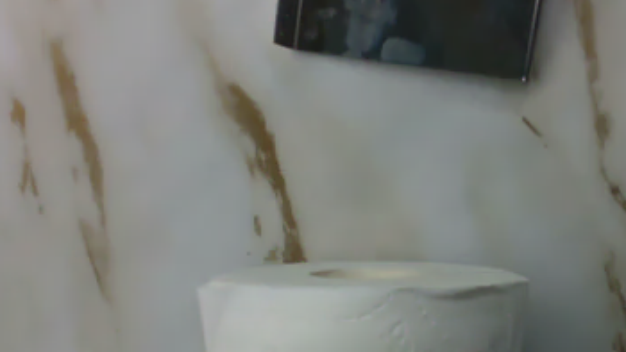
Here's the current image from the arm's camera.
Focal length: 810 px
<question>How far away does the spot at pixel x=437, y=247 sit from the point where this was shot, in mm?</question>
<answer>324mm or so.</answer>
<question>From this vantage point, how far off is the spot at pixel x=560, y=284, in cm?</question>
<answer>I'd estimate 31.7cm.</answer>
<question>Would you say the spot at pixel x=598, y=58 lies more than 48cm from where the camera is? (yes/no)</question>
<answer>no</answer>
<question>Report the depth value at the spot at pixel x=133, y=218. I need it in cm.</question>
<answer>Its depth is about 34.3cm.</answer>
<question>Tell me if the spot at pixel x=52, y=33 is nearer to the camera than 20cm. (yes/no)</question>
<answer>no</answer>
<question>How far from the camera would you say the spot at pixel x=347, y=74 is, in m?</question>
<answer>0.326m from the camera.</answer>
